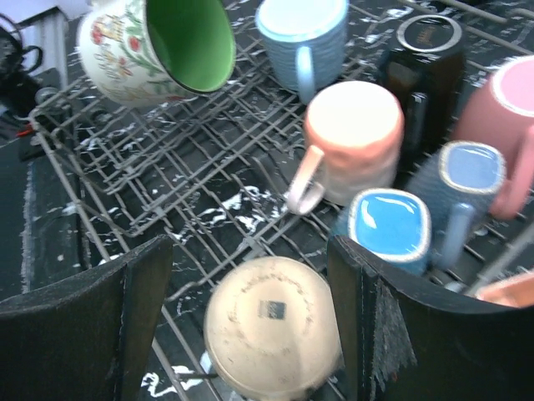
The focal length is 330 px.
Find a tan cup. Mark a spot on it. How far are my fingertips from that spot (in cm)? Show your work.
Where the fingertips would meet: pixel (249, 240), depth ≈ 14.9 cm
Tan cup: pixel (355, 119), depth ≈ 27.0 cm
Forward = object depth − fingertip depth = 27.0 − 14.9 = 12.1 cm
Right of the fingertips ≈ 8.0 cm
Down from the fingertips ≈ -8.6 cm
Total distance = √(forward² + right² + down²) = √(12.1² + 8.0² + (-8.6)²) = 16.9 cm
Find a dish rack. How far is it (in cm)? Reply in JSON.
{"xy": [138, 170], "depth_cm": 42.6}
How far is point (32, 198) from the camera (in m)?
0.452
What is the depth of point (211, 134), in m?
0.429
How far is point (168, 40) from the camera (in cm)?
32.7
